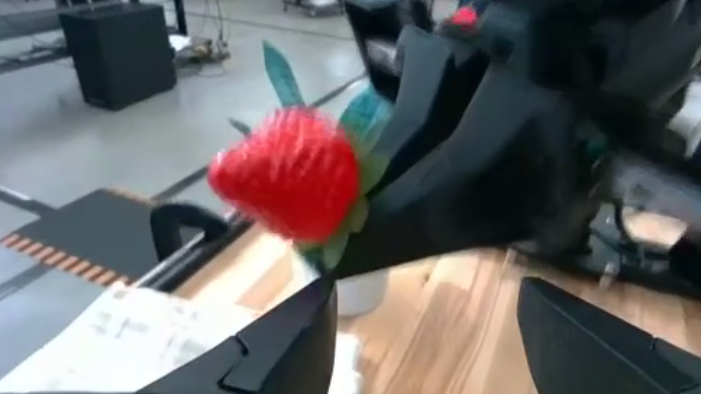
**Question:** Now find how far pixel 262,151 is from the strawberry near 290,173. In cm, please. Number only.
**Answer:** 0.8

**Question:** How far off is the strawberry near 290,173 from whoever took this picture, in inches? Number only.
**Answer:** 4.4

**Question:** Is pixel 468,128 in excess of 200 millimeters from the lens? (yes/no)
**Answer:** No

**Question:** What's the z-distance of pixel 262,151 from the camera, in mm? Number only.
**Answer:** 111

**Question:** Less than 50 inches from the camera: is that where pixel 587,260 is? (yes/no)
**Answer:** Yes

